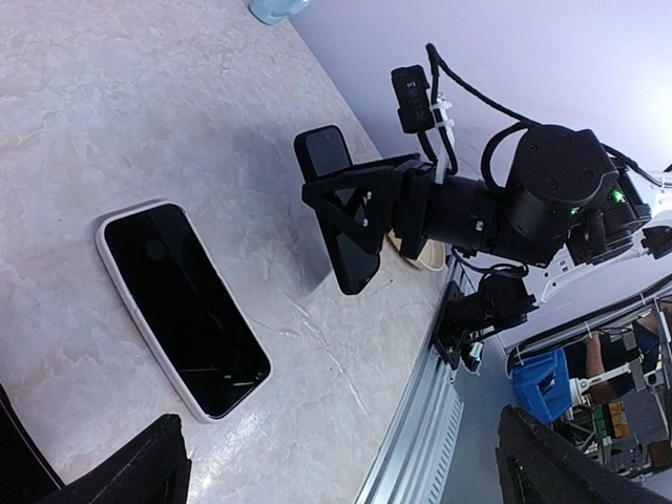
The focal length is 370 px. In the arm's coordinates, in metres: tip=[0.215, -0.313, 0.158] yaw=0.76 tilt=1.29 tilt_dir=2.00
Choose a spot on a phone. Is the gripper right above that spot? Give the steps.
Phone: pixel (190, 320)
Where the gripper would land: (144, 454)
Error right in the picture: about 0.010 m
Error up in the picture: about 0.091 m
Picture right, in the arm's axes = (cos(yaw), sin(yaw)) = (cos(0.76), sin(0.76)) = (0.725, 0.689)
Picture up, in the arm's axes = (-sin(yaw), cos(yaw)) = (-0.689, 0.725)
Move = error right * picture right + error up * picture up = 0.010 * (0.725, 0.689) + 0.091 * (-0.689, 0.725) = (-0.055, 0.073) m
Goal = tip + move = (0.215, -0.313) + (-0.055, 0.073) = (0.160, -0.240) m
Distance to move = sqrt((-0.055)^2 + 0.073^2) = 0.091 m
Lined up (within 0.02 m)? 0.091 >= 0.02, so no
